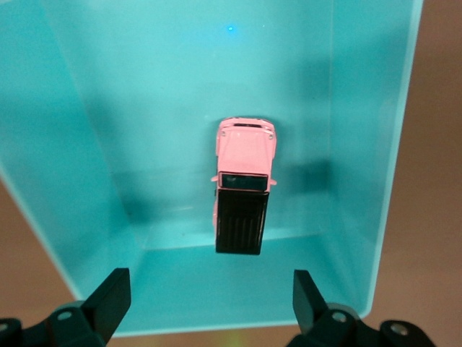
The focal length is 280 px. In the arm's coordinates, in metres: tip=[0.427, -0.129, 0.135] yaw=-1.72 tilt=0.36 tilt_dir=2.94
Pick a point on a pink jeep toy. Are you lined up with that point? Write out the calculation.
Pink jeep toy: at (244, 183)
Going straight down, the gripper lands at: (220, 199)
Gap right in the picture: about 0.019 m
Gap up in the picture: about 0.012 m
Picture right, in the arm's axes = (cos(yaw), sin(yaw)) = (cos(-1.72), sin(-1.72)) = (-0.149, -0.989)
Picture up, in the arm's axes = (-sin(yaw), cos(yaw)) = (0.989, -0.149)
Move = gap right * picture right + gap up * picture up = 0.019 * (-0.149, -0.989) + 0.012 * (0.989, -0.149) = (0.009, -0.021) m
New position = tip + move = (0.427, -0.129) + (0.009, -0.021) = (0.436, -0.150) m
Distance to move = sqrt(0.009^2 + (-0.021)^2) = 0.023 m
Lined up (within 0.02 m)? 0.023 >= 0.02, so no
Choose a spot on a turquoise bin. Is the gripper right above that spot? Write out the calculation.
Turquoise bin: at (360, 217)
Going straight down, the gripper lands at: (220, 199)
Gap right in the picture: about 0.109 m
Gap up in the picture: about -0.001 m
Picture right, in the arm's axes = (cos(yaw), sin(yaw)) = (cos(-1.72), sin(-1.72)) = (-0.149, -0.989)
Picture up, in the arm's axes = (-sin(yaw), cos(yaw)) = (0.989, -0.149)
Move = gap right * picture right + gap up * picture up = 0.109 * (-0.149, -0.989) + (-0.001) * (0.989, -0.149) = (-0.017, -0.108) m
New position = tip + move = (0.427, -0.129) + (-0.017, -0.108) = (0.410, -0.237) m
Distance to move = sqrt((-0.017)^2 + (-0.108)^2) = 0.109 m
Lined up (within 0.02 m)? 0.109 >= 0.02, so no
